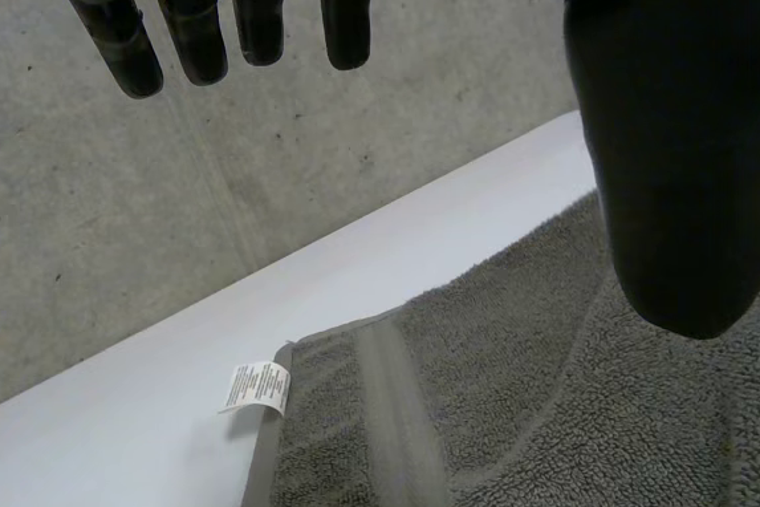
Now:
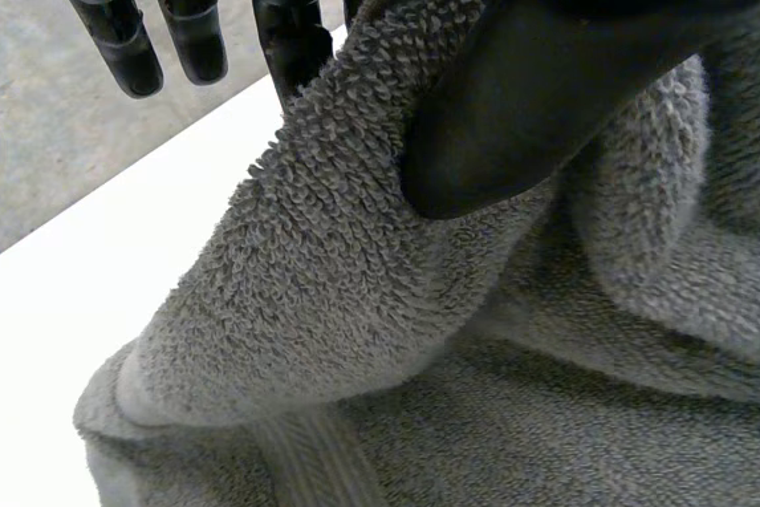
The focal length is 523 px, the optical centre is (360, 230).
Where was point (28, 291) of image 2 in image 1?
[57, 429]
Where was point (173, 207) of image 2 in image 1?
[220, 358]
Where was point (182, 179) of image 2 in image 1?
[235, 328]
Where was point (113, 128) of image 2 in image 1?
[181, 267]
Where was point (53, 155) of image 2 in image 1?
[120, 288]
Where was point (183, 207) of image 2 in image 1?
[230, 359]
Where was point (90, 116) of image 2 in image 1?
[162, 254]
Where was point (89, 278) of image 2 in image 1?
[119, 425]
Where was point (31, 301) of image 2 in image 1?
[56, 442]
